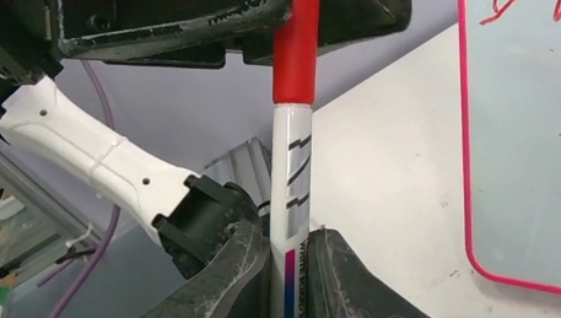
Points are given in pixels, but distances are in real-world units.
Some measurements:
pixel (286, 63) / pixel (281, 294) distance	0.057 metres
camera-to-pixel (25, 311) distance	0.786 metres
pixel (452, 258) depth	0.476 metres
which farther pixel (492, 85) vs pixel (168, 7)	pixel (492, 85)
